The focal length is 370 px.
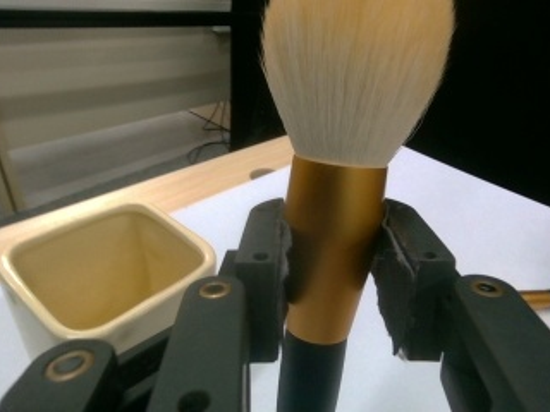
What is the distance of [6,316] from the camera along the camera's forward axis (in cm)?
27.8

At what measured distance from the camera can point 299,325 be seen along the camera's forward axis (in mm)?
86

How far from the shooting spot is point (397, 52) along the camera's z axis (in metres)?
0.063

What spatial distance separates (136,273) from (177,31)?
1.552 metres

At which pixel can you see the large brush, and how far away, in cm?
(341, 172), 7.5 cm

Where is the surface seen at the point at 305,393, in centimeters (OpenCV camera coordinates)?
(0.7, 4.5, 8.9)

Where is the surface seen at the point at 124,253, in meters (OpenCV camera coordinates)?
(-0.093, 0.030, 0.238)

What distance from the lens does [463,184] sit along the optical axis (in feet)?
1.788

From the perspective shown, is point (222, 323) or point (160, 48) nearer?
point (222, 323)

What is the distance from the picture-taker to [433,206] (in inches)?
18.97

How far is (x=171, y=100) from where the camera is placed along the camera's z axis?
1697 millimetres

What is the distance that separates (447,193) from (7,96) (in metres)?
1.340

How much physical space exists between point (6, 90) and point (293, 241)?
1.459 meters

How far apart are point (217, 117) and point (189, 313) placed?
2050 millimetres

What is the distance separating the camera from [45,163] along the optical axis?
1.504 m

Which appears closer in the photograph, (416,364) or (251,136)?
(416,364)

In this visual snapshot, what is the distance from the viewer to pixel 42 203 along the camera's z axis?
147.5 cm

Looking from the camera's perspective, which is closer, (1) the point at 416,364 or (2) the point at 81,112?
(1) the point at 416,364
